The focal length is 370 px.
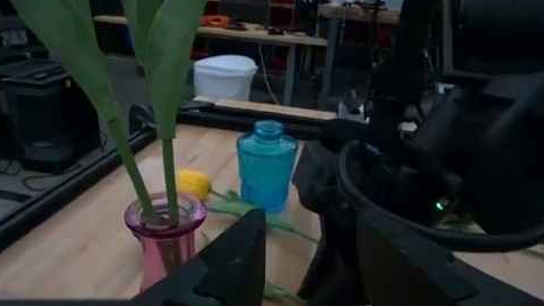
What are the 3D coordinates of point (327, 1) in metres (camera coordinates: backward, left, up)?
(-2.375, -0.356, 0.966)

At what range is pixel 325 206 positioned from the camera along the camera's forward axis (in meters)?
0.22

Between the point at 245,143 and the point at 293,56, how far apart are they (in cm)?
253.0

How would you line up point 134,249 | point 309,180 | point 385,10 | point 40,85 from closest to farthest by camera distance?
point 309,180, point 134,249, point 40,85, point 385,10

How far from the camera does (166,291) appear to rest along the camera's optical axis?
0.06 metres

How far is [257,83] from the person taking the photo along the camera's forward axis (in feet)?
10.50

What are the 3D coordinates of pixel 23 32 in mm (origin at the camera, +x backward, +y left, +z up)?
(-3242, 2128, 1032)

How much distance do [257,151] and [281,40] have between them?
88.39 inches

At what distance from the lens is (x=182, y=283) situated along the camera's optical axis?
0.06 m

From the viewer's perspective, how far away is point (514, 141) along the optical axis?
153 mm

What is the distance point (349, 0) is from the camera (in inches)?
91.59

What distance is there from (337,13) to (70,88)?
161.5 cm

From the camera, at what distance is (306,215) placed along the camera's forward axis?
428 mm

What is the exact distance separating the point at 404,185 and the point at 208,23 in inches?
109.35

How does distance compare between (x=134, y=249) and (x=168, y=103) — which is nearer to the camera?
(x=168, y=103)

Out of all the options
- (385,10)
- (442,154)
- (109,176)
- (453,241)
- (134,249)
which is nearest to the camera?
(453,241)

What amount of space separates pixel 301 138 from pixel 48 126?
1.91 m

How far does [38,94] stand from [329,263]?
2.12 m

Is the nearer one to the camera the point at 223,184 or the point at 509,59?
the point at 509,59

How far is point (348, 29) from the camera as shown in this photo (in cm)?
282.5

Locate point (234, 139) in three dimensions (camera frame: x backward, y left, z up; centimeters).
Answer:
(-62.6, 6.2, 2.2)

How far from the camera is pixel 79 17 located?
0.469 feet

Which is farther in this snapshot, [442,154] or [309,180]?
[309,180]
